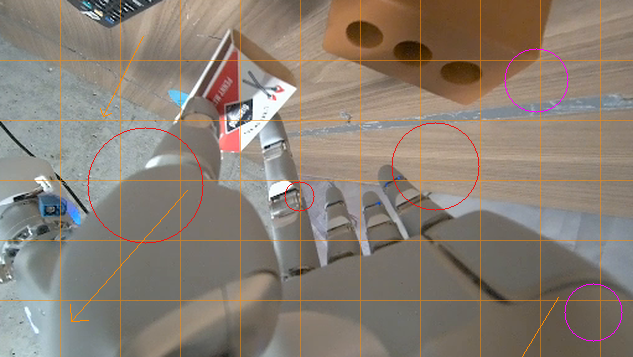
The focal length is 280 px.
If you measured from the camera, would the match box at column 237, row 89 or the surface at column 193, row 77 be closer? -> the match box at column 237, row 89
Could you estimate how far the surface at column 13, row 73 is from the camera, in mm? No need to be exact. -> roughly 600 mm
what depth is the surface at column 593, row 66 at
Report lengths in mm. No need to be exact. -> roughly 175 mm
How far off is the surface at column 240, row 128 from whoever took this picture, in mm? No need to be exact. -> roughly 138 mm
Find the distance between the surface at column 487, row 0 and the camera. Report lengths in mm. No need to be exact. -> roughly 135 mm
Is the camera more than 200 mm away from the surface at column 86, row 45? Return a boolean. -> true
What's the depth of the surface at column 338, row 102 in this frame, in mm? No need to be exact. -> roughly 327 mm
